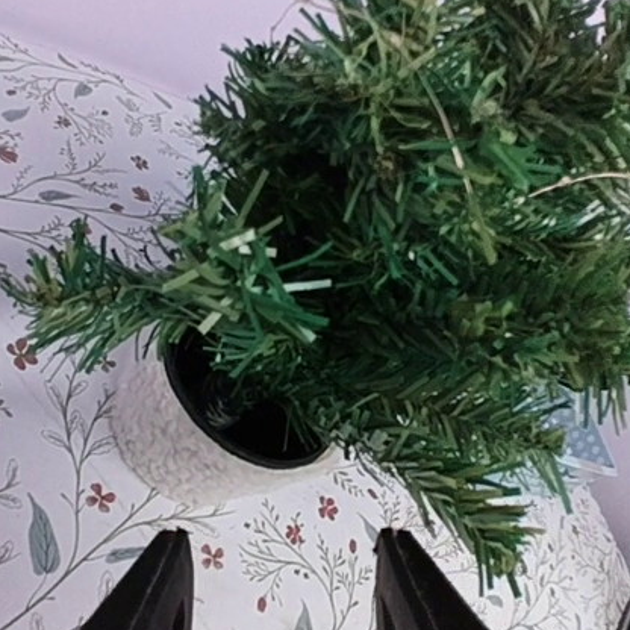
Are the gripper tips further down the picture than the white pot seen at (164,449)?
yes
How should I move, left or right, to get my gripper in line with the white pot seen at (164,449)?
left
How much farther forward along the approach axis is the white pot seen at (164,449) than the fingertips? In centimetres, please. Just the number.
9.7
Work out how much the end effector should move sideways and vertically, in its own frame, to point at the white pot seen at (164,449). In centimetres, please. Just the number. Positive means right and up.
[-5.1, -6.2]
